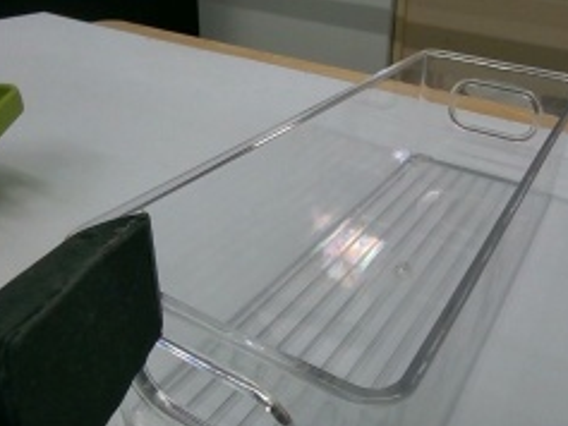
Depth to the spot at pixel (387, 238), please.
26.6 cm.
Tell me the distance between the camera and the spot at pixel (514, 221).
15.6 cm.
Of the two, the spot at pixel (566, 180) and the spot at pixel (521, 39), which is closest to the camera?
The spot at pixel (566, 180).
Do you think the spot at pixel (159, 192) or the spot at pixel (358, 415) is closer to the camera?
The spot at pixel (358, 415).
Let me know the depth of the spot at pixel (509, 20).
129.3 cm.
